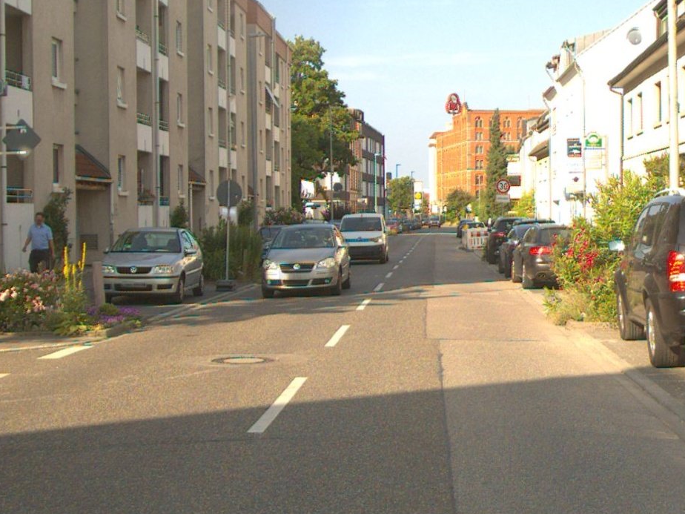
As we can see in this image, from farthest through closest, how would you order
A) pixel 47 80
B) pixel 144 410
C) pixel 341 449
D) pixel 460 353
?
pixel 47 80 → pixel 460 353 → pixel 144 410 → pixel 341 449

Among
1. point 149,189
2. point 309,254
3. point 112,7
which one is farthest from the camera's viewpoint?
point 149,189

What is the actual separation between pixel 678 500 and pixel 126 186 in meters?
36.1

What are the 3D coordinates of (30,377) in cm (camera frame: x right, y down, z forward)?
(-306, 112, 1230)

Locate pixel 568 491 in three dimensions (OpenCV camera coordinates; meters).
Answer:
(1.28, 1.27, 6.71)

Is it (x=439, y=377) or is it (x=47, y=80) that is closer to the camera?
(x=439, y=377)

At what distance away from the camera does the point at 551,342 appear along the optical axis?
15.0m

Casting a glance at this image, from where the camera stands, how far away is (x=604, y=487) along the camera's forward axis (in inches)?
268

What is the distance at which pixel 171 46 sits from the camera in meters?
48.1

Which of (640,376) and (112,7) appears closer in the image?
(640,376)

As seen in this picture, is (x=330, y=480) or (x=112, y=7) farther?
(x=112, y=7)

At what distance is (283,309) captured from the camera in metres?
21.0

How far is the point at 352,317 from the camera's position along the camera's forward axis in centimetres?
1897

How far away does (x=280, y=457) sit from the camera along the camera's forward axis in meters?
7.82

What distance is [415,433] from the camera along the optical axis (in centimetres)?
868

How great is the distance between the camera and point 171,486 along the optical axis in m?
7.03

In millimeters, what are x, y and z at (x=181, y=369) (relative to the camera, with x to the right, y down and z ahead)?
(-1621, 1095, 12550)

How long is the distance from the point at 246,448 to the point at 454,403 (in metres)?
2.46

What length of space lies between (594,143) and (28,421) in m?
46.3

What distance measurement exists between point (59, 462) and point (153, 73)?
38.3 metres

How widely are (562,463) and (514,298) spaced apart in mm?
16210

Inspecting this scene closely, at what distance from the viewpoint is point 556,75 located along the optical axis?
7239cm

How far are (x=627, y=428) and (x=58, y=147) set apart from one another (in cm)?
2759
